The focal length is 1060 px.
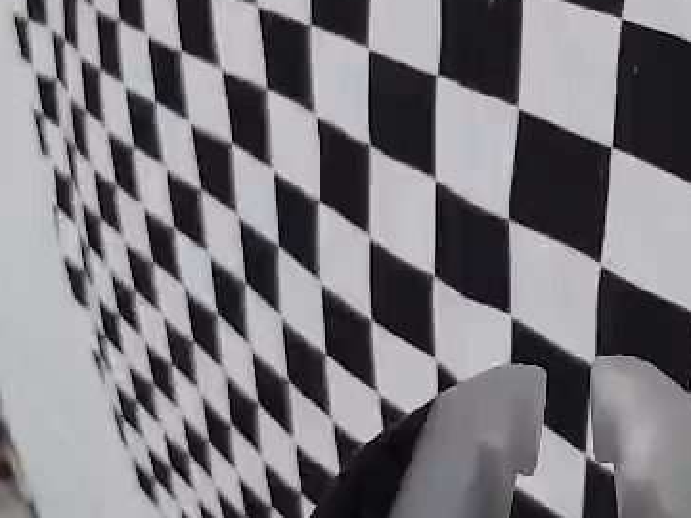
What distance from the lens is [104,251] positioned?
1.208 ft

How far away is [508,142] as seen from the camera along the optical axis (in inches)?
6.70

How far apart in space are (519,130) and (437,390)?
6.7 centimetres

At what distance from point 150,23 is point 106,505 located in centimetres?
32.1

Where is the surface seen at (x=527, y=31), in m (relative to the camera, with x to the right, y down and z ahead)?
(0.028, -0.035, 0.158)

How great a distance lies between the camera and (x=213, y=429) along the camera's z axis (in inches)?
13.25

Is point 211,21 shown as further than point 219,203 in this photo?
No

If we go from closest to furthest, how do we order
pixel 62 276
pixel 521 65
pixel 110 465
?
pixel 521 65 < pixel 62 276 < pixel 110 465

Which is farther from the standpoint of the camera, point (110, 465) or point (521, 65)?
point (110, 465)

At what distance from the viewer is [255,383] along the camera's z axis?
29.2cm

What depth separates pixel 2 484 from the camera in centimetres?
133.4

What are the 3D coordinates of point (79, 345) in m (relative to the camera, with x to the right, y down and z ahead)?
(-0.120, 0.039, 0.449)

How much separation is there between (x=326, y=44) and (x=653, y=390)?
0.121m

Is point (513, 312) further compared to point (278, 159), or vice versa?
point (278, 159)

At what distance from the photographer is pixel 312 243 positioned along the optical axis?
0.776 ft

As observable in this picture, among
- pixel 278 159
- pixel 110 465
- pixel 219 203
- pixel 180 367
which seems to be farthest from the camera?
pixel 110 465

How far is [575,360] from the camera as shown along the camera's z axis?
0.569 ft

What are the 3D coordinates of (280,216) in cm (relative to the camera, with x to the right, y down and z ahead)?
(-1.5, -1.0, 24.7)

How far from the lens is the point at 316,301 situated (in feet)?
0.799

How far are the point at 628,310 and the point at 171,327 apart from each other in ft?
0.675

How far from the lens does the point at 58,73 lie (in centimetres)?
36.2

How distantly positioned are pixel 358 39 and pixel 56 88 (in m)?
0.205

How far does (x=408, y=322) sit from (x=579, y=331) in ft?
0.163
